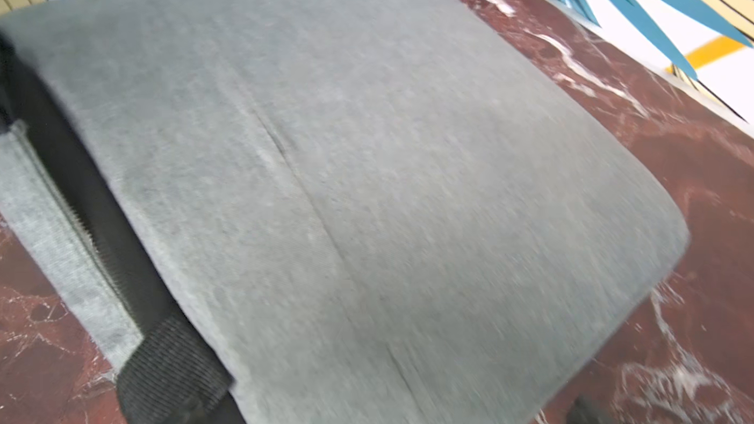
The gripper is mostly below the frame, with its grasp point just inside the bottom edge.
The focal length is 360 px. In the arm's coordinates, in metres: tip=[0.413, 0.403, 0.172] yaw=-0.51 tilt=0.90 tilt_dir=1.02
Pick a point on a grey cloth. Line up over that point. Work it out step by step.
Grey cloth: at (406, 236)
Where the gripper would land: (375, 403)
Offset right in the image ~ 0.015 m
Offset up in the image ~ 0.082 m
Image right, in the arm's axes = (cos(yaw), sin(yaw)) = (cos(-0.51), sin(-0.51)) = (0.873, -0.488)
Image up, in the arm's axes = (-sin(yaw), cos(yaw)) = (0.488, 0.873)
Move = offset right * image right + offset up * image up = 0.015 * (0.873, -0.488) + 0.082 * (0.488, 0.873) = (0.053, 0.064) m
Target = tip + move = (0.413, 0.403) + (0.053, 0.064) = (0.466, 0.467) m
Length of the move = sqrt(0.053**2 + 0.064**2) = 0.083 m
Already lined up (within 0.02 m)? 0.083 >= 0.02, so no
